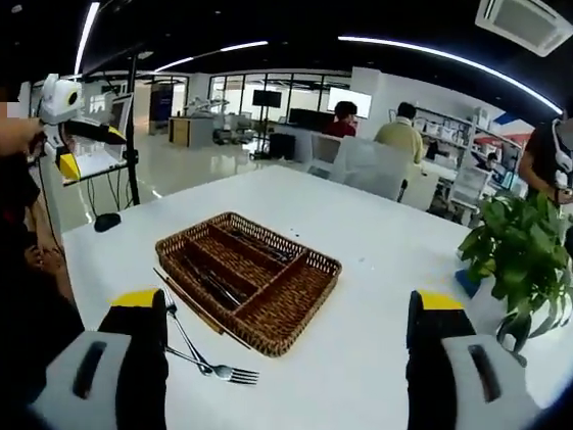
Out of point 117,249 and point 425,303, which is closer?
point 425,303

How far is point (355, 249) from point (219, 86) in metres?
6.75

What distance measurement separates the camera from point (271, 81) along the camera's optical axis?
17.824 ft

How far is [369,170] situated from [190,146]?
473.3cm

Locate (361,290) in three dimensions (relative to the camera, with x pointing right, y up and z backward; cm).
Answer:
(17.8, -18.4, -47.7)

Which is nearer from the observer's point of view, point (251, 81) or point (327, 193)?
point (327, 193)

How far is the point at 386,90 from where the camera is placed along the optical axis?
4.12m

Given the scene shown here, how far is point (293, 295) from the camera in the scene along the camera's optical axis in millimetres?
428

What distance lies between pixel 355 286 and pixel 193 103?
6.24 metres

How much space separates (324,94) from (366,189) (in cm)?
511.8

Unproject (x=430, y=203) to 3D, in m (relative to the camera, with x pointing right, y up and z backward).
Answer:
(1.934, 0.113, -2.437)

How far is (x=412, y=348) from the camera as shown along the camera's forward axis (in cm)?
6.9

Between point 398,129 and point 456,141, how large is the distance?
11.013 feet

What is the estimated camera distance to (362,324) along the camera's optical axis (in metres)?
0.38

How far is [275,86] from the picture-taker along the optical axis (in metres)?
5.47

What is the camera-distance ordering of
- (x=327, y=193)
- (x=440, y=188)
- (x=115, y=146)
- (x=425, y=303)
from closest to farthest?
1. (x=425, y=303)
2. (x=115, y=146)
3. (x=327, y=193)
4. (x=440, y=188)

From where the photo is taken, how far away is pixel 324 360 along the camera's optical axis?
1.002 feet

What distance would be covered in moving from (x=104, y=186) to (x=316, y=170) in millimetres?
3161

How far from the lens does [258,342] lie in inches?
11.82

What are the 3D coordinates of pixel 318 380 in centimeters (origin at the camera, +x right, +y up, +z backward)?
(5.0, -26.6, -26.7)

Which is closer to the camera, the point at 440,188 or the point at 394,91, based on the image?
the point at 440,188

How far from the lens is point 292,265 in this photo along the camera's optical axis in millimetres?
460

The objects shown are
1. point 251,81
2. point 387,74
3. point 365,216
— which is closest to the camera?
point 365,216
